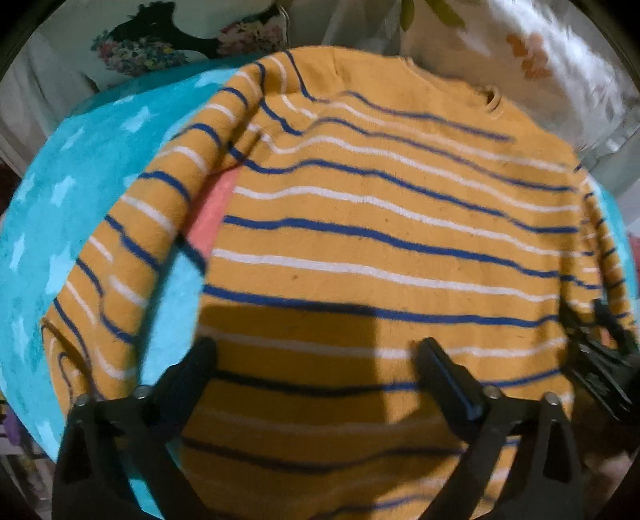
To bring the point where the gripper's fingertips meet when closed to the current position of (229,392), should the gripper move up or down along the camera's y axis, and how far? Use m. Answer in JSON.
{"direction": "down", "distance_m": 0.023}

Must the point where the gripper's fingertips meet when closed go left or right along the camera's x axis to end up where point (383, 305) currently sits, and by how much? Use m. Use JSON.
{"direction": "right", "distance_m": 0.032}

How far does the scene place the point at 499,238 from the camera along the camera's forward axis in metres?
0.129

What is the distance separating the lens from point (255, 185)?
0.452 ft

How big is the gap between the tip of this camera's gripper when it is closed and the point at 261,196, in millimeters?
83

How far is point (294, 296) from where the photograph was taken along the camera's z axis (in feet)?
0.375

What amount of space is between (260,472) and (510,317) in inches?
6.38

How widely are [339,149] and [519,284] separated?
144 mm

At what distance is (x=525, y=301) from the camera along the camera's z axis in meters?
0.115

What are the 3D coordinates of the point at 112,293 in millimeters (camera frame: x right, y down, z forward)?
(-104, 12, 93)

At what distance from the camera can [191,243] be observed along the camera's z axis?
0.439 ft

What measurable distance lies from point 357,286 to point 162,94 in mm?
304

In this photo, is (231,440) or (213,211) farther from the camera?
(213,211)

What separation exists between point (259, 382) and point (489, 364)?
12.2cm

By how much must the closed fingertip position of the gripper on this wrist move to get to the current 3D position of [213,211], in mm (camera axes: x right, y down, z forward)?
(-65, -72, 11)

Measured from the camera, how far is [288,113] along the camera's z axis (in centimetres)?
15.7

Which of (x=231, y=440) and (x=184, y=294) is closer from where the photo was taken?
(x=231, y=440)

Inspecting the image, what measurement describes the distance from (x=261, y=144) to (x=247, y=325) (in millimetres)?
116

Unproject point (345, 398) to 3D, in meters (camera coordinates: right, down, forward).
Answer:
(0.013, 0.059, 0.102)

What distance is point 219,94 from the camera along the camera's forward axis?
12.2 cm

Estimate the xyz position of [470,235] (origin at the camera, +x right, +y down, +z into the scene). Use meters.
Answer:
(0.094, -0.021, 0.130)

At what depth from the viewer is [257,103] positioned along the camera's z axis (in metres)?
0.146

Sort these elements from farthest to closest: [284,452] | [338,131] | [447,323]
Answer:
[338,131], [447,323], [284,452]

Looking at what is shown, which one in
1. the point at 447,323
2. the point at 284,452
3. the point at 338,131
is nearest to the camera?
the point at 284,452

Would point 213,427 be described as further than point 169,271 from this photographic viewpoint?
No

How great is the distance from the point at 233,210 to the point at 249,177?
2.4cm

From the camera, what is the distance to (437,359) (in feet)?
0.295
